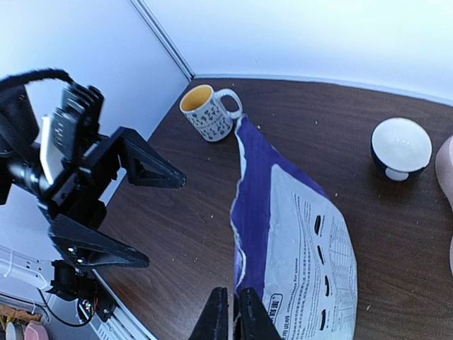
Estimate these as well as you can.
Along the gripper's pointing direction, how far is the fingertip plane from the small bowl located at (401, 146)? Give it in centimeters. 28.9 cm.
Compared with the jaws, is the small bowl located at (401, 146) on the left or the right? Right.
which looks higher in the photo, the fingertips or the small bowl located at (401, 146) The small bowl located at (401, 146).
